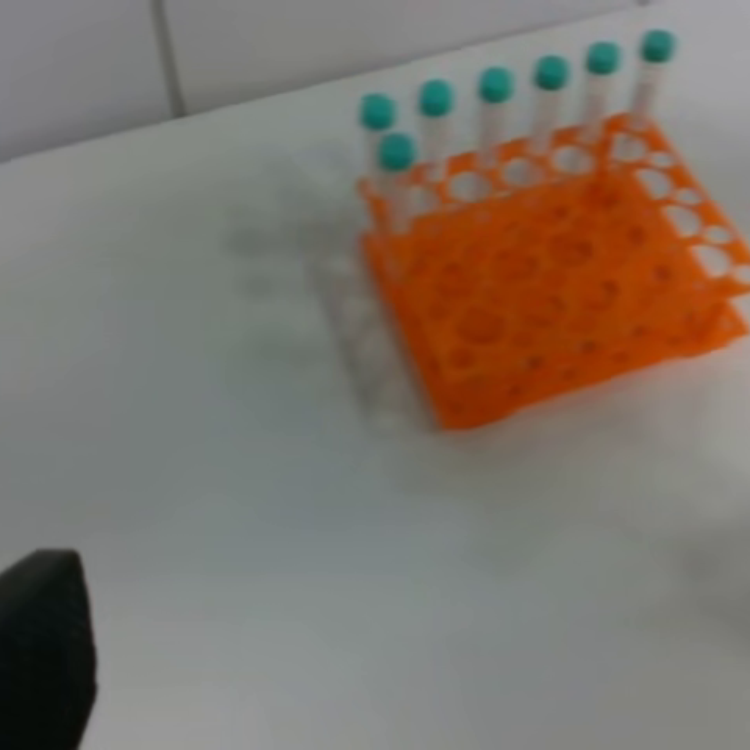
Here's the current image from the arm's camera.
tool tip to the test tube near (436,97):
42 centimetres
